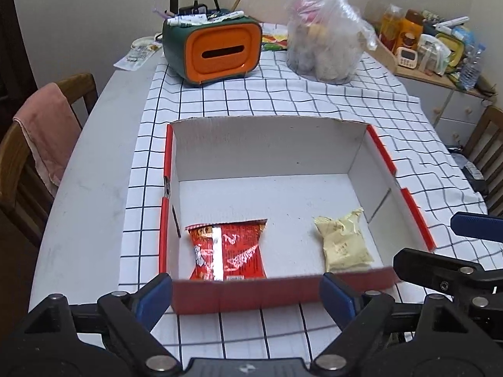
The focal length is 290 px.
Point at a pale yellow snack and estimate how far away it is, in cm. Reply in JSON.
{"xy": [345, 250], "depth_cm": 33.8}
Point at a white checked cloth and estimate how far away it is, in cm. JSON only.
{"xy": [375, 98], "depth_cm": 64.0}
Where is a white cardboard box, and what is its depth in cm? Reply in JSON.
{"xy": [287, 171], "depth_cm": 44.3}
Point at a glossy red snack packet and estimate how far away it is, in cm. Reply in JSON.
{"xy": [226, 250], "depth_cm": 33.0}
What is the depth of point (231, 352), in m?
0.289
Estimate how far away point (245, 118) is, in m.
0.361
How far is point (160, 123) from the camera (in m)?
0.502
